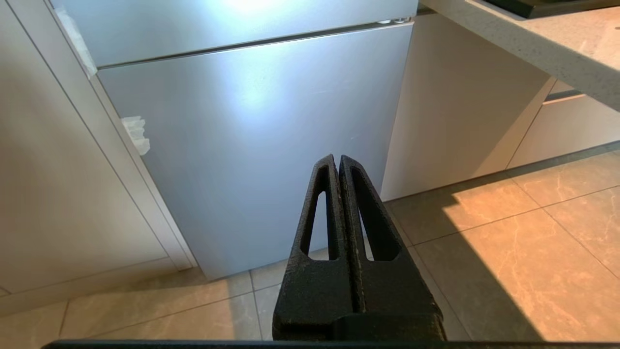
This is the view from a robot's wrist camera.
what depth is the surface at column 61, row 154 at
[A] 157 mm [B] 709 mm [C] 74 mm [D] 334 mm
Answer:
[B] 709 mm
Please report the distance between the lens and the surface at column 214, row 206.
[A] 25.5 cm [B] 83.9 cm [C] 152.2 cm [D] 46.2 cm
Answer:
[B] 83.9 cm
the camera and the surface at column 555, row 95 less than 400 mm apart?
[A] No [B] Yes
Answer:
[A] No
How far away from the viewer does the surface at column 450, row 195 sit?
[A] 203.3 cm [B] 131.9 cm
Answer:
[B] 131.9 cm
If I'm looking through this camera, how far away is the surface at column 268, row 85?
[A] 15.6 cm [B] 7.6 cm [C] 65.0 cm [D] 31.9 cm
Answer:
[C] 65.0 cm
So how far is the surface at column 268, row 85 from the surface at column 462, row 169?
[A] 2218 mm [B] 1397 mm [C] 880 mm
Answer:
[C] 880 mm
